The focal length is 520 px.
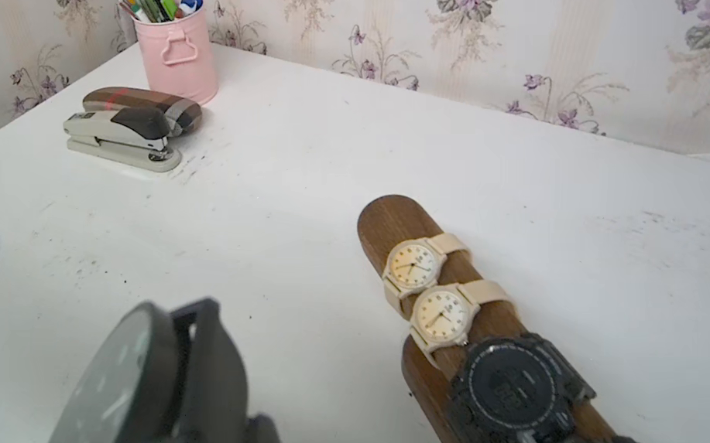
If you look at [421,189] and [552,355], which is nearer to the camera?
[552,355]

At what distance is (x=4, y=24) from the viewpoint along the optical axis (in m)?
0.616

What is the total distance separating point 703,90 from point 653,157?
0.076 metres

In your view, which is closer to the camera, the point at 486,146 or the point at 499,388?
the point at 499,388

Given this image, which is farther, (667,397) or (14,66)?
(14,66)

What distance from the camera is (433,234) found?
372mm

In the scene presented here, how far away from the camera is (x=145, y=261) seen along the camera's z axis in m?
0.456

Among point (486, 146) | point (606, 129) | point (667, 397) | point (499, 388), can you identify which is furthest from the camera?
point (606, 129)

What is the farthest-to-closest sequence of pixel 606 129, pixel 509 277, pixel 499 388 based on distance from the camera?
pixel 606 129 > pixel 509 277 > pixel 499 388

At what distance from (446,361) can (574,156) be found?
1.114ft

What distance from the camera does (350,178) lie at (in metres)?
0.548

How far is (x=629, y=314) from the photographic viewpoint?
0.452 m

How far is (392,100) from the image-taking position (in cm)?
65.3

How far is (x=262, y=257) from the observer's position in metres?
0.469

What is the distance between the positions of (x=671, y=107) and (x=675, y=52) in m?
0.053

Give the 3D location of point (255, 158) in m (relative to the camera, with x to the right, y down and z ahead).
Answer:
(-0.111, -0.066, 0.568)

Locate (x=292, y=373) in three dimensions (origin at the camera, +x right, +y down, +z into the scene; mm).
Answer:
(-49, 101, 396)

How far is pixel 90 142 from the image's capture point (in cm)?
55.4

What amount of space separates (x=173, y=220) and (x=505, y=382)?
329 millimetres

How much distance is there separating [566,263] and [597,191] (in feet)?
0.329

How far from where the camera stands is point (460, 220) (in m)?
0.514

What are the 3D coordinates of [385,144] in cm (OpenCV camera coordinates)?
(2.9, -8.1, 59.2)

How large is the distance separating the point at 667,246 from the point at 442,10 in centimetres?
31.6
